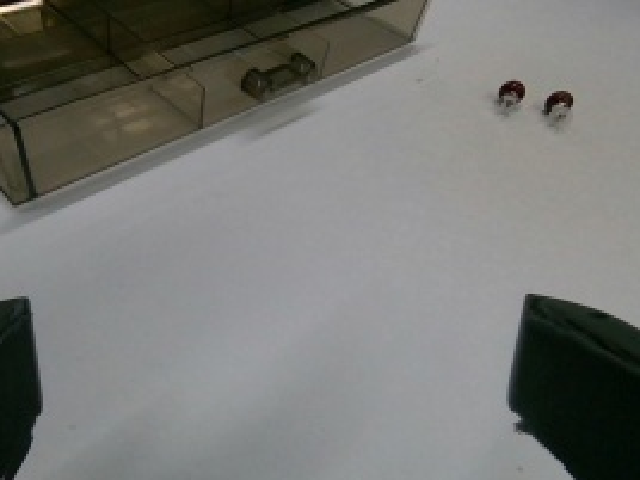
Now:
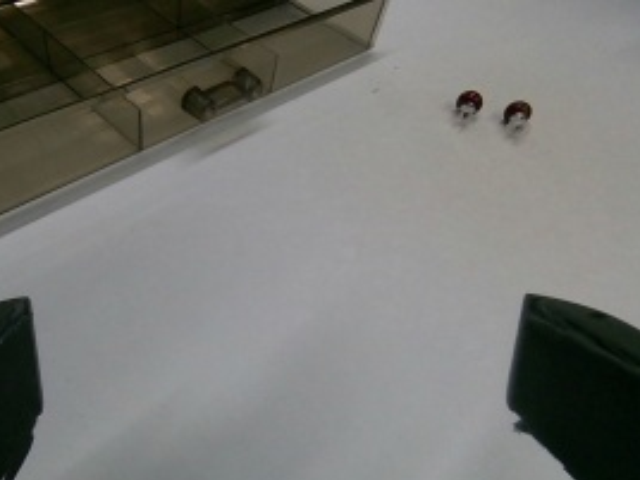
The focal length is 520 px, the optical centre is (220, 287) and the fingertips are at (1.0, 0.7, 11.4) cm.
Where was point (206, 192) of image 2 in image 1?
[263, 169]
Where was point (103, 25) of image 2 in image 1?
[153, 15]
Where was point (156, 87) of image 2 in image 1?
[219, 66]
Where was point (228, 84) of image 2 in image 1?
[284, 67]
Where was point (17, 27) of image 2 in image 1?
[83, 11]
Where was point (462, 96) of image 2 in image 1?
[504, 86]
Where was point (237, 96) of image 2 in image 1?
[292, 79]
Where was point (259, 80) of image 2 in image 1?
[313, 63]
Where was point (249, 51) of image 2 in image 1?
[303, 37]
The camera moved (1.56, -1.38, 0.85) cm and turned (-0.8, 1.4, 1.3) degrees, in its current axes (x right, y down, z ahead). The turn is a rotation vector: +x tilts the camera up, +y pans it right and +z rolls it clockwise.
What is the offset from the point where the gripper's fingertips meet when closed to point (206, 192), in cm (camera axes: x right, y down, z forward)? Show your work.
In image 1: (263, 169)
Lens distortion: small
Corrected for the turn = (263, 169) rotated by (0.8, -1.4, -1.3) degrees = (248, 161)
Parallax in x = 248 - 206 = 42 px
Pixels from centre = 248 - 220 = 28 px
Depth = (focal length × move right - pixels from centre × move ahead) / parallax = (520 × 1.56 - 28 × 0.85) / 42 = (811.2 - 23.8) / 42 = 787.4 / 42 = 18.7 cm
Right of the camera = (x - centre x) × depth / focal length = (206 - 220) × 18.7 / 520 = -0.5 cm
Down from the camera = (y - centre y) × depth / focal length = (192 - 287) × 18.7 / 520 = -3.4 cm
Offset = (right, down, depth) - fingertips = (-0.5, -3.4, 18.7) - (1.0, 0.7, 11.4) = (-1.5, -4.1, 7.3) cm
Would closing now pinch that exact spot? no
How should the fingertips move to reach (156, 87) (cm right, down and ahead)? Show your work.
In image 1: (219, 66)
Lens distortion: small
Corrected for the turn = (219, 66) rotated by (0.8, -1.4, -1.3) degrees = (201, 57)
Parallax in x = 201 - 156 = 45 px
Pixels from centre = 201 - 220 = -19 px
Depth = (focal length × move right - pixels from centre × move ahead) / parallax = (520 × 1.56 - (-19) × 0.85) / 45 = (811.2 - (-16.15)) / 45 = 827.35 / 45 = 18.4 cm
Right of the camera = (x - centre x) × depth / focal length = (156 - 220) × 18.4 / 520 = -2.3 cm
Down from the camera = (y - centre y) × depth / focal length = (87 - 287) × 18.4 / 520 = -7.1 cm
Offset = (right, down, depth) - fingertips = (-2.3, -7.1, 18.4) - (1.0, 0.7, 11.4) = (-3.3, -7.8, 7.0) cm
Would closing now pinch that exact spot? no
